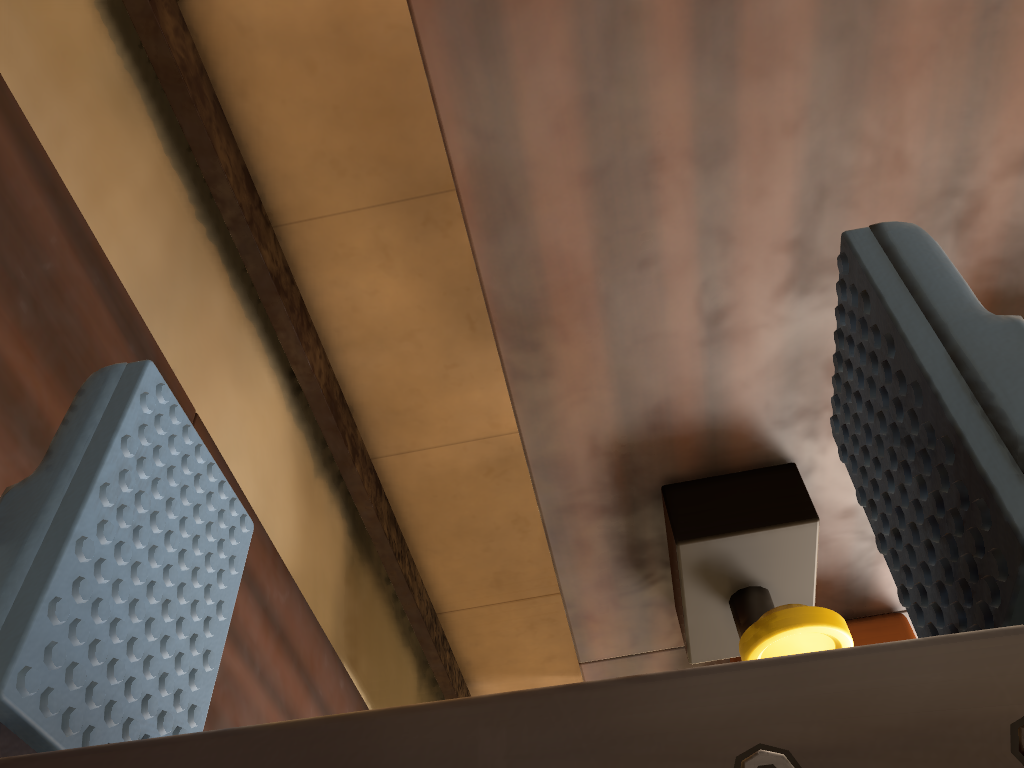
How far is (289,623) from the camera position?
680 millimetres

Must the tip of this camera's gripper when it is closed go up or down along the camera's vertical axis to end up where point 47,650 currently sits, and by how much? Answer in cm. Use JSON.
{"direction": "down", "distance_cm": 2.6}

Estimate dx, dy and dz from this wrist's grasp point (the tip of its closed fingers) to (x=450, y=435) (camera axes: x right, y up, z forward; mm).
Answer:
(-112, -92, 1474)

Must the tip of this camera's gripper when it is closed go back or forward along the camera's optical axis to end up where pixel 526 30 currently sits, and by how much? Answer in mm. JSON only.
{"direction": "forward", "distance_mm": 173}

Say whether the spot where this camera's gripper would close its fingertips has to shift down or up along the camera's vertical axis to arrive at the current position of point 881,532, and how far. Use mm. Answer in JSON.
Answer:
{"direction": "down", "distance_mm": 18}

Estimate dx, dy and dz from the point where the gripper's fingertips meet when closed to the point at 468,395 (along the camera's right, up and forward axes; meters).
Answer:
(-0.076, -0.018, 1.415)

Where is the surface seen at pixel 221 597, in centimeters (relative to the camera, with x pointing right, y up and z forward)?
(-4.4, -3.2, 13.3)

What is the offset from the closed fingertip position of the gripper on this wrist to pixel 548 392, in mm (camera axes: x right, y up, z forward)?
(18, -2, 280)

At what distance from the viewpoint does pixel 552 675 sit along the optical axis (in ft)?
7.030

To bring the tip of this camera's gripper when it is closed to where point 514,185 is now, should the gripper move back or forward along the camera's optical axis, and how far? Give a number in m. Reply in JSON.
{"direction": "forward", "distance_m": 0.211}

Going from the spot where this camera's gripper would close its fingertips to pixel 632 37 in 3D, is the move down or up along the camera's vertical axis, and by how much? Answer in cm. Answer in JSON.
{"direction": "up", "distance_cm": 12.3}

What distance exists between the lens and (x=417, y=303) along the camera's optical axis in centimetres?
141.3

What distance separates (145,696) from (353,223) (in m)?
1.250

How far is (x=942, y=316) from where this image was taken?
97mm

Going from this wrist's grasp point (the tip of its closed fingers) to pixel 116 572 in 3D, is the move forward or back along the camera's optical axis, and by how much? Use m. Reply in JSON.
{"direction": "back", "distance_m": 0.024}

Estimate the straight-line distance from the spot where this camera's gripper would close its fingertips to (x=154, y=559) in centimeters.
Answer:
5.3

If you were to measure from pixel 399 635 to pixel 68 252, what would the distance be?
1.490 metres

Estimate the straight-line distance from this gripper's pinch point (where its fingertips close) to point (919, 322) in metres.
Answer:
0.058

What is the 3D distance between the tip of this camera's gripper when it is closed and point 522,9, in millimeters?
212

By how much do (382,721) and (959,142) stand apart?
0.352 m
